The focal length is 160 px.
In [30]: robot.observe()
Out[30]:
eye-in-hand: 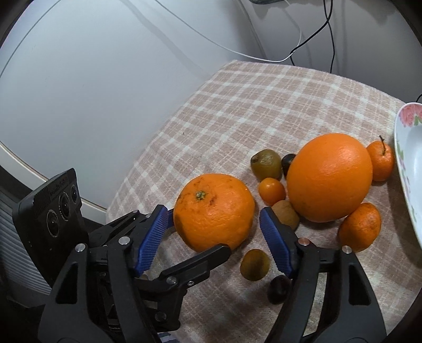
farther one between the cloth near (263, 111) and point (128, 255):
The cloth near (263, 111)
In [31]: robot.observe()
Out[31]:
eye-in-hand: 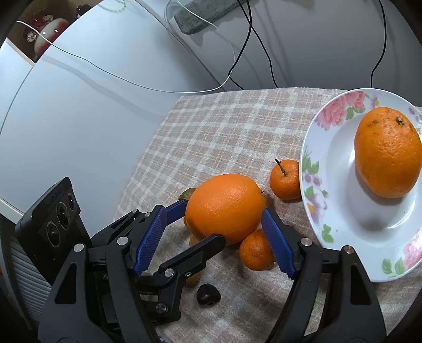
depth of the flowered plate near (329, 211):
9.9 cm
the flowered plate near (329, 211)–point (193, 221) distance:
11.1 cm
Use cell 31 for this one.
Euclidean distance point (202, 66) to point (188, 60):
6.0 cm
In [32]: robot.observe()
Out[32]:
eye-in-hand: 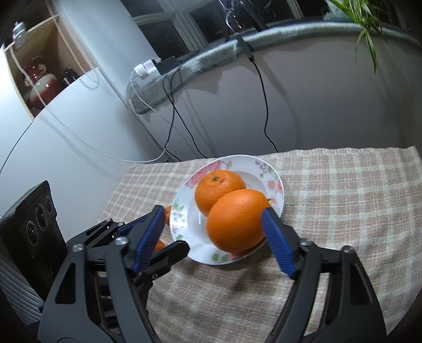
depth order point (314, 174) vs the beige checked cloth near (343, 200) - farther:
Point (314, 174)
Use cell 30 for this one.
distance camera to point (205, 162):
21.5 cm
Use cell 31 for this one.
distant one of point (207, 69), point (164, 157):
Point (207, 69)
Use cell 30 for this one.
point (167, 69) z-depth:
28.2 cm
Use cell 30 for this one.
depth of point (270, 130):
18.8 cm
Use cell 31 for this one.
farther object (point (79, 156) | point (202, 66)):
Point (202, 66)
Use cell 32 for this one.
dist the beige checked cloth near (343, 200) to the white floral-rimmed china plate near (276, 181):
10.3 cm
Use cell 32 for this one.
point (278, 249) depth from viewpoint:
7.5 cm
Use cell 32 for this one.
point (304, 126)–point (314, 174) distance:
20.7 cm
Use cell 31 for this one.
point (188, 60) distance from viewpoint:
40.6 cm
